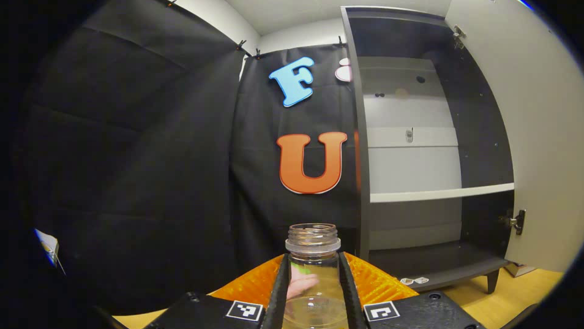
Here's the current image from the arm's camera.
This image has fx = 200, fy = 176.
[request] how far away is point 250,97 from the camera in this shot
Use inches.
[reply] 38.8
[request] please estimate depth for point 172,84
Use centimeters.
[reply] 66.8
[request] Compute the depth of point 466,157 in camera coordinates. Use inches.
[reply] 17.1
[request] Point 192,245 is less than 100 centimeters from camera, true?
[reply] Yes.
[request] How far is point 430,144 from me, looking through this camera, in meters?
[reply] 0.517
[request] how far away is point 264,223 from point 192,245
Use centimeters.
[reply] 35.7
